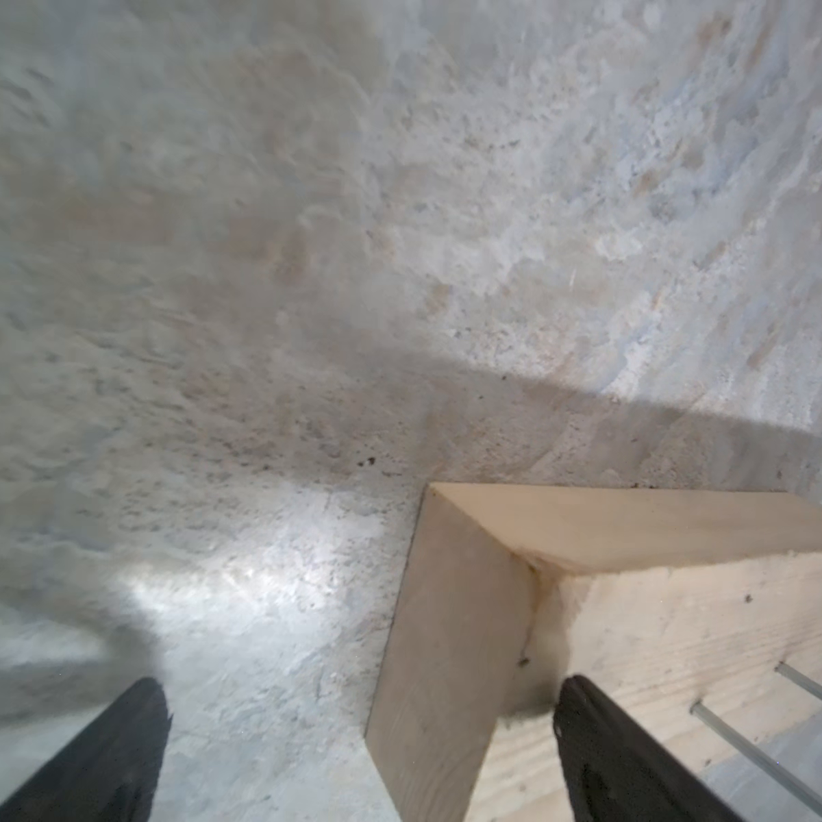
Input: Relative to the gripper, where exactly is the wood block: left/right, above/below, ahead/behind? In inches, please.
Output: 2.5 right, then 0.6 up, then 0.4 forward
